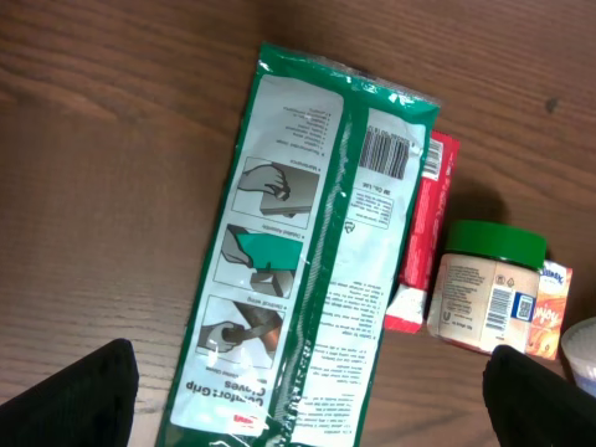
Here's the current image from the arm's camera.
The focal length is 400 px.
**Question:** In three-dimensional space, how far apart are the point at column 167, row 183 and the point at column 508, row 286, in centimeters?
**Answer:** 23.1 centimeters

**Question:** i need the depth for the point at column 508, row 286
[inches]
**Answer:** 9.8 inches

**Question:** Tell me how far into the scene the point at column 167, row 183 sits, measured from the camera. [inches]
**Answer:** 10.7 inches

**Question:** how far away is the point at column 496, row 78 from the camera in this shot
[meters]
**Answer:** 0.328 meters

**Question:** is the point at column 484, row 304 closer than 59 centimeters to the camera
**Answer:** yep

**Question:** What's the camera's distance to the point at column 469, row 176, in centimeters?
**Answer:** 32.0 centimeters

